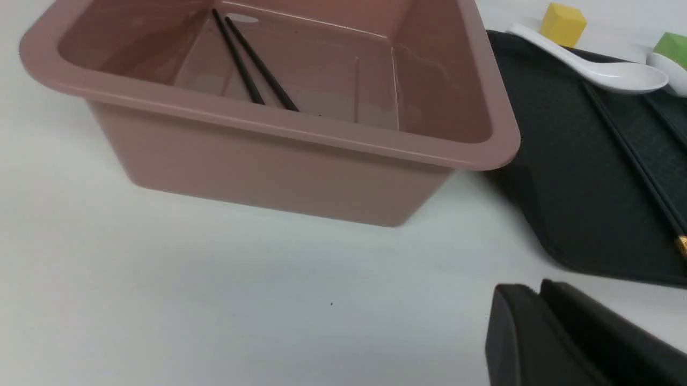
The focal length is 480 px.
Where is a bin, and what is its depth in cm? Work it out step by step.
Position in the image: (268, 161)
Edges: (92, 113), (513, 113)
Size in the image = 513 - 92 = 421 px
True size ≈ 20.1 cm
Depth = focal length × true size / size in the image = 480 × 20.1 / 421 = 22.9 cm
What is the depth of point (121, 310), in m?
0.226
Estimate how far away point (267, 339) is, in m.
0.232
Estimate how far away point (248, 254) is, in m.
0.264
